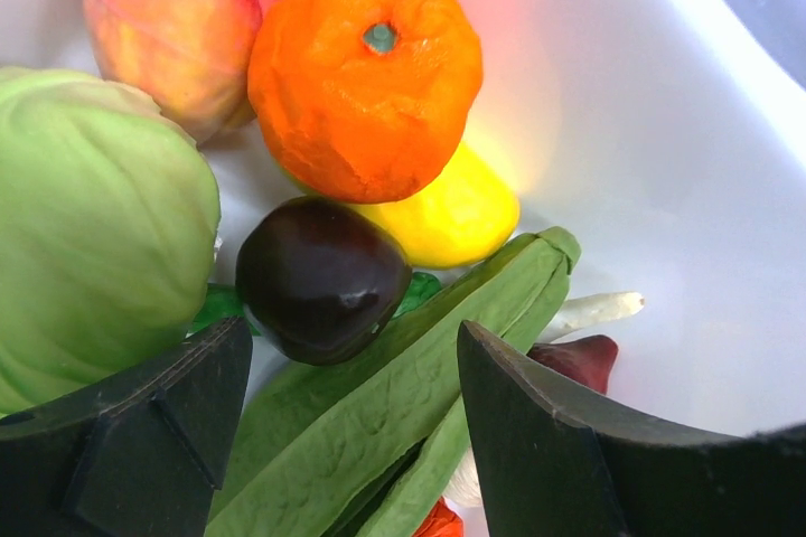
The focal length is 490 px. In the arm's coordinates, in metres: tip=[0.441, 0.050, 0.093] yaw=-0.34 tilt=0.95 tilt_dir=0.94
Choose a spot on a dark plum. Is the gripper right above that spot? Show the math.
Dark plum: at (322, 267)
Going straight down, the gripper lands at: (339, 324)
Offset right in the image ≈ -0.006 m
Offset up in the image ≈ 0.019 m
Image right, in the arm's axes = (cos(yaw), sin(yaw)) = (cos(-0.34), sin(-0.34)) = (0.943, -0.333)
Image up, in the arm's axes = (-sin(yaw), cos(yaw)) = (0.333, 0.943)
Move = offset right × image right + offset up × image up = -0.006 × (0.943, -0.333) + 0.019 × (0.333, 0.943) = (0.001, 0.020) m
Target = tip + move = (0.441, 0.050) + (0.001, 0.020) = (0.442, 0.070) m
Distance to move = √(0.001² + 0.020²) = 0.02002 m
Lined up (within 0.02 m)? 0.02002 ≥ 0.02, so no
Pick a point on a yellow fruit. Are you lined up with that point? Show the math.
Yellow fruit: at (450, 224)
Going straight down, the gripper lands at: (339, 324)
Offset right in the image ≈ 0.057 m
Offset up in the image ≈ 0.038 m
Image right, in the arm's axes = (cos(yaw), sin(yaw)) = (cos(-0.34), sin(-0.34)) = (0.943, -0.333)
Image up, in the arm's axes = (-sin(yaw), cos(yaw)) = (0.333, 0.943)
Move = offset right × image right + offset up × image up = 0.057 × (0.943, -0.333) + 0.038 × (0.333, 0.943) = (0.066, 0.017) m
Target = tip + move = (0.441, 0.050) + (0.066, 0.017) = (0.507, 0.067) m
Distance to move = √(0.066² + 0.017²) = 0.068 m
Lined up (within 0.02 m)? 0.068 ≥ 0.02, so no
